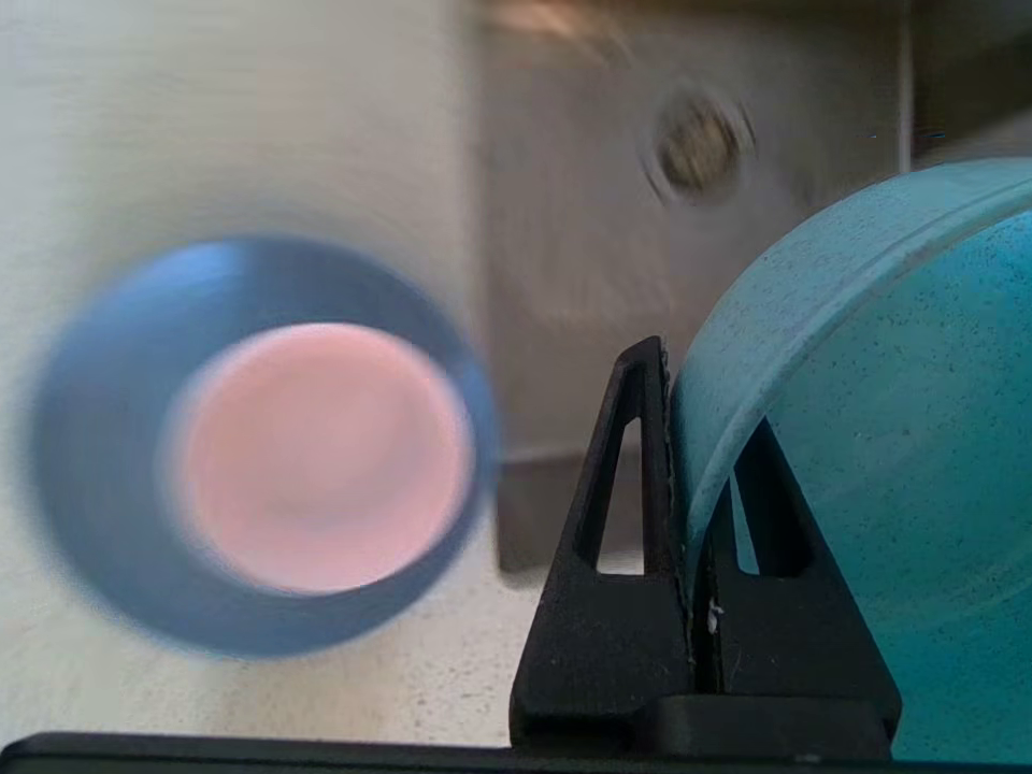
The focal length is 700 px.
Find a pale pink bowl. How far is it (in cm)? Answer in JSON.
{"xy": [320, 456], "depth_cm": 33.3}
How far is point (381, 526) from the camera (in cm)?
34.4
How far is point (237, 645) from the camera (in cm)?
32.6
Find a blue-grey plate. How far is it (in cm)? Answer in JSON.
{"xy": [95, 453], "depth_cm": 31.1}
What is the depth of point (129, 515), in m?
0.315
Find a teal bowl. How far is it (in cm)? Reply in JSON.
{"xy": [987, 485], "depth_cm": 16.9}
